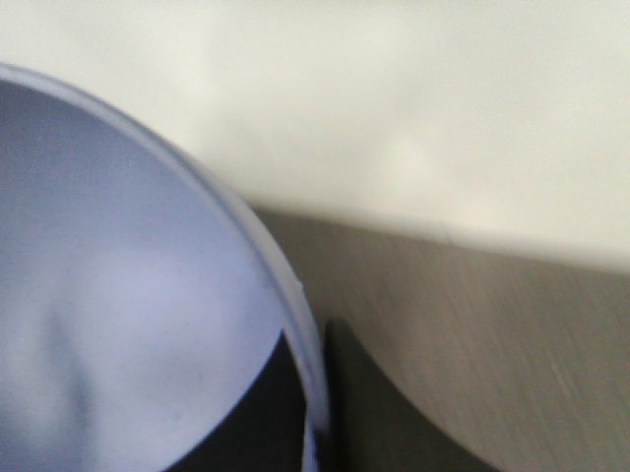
Input: What's the distance to the spot at (x=276, y=318) from the camera position? Roughly is fine.
Output: Approx. 14 centimetres
Input: distance camera the spot at (x=120, y=281)
Roughly is fine.
Output: Approx. 15 centimetres
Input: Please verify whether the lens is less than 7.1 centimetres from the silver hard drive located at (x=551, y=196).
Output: No silver hard drive visible
Input: For this image, determine the depth of the light periwinkle bowl located at (x=119, y=296). Roughly is fine.
Output: Approx. 15 centimetres
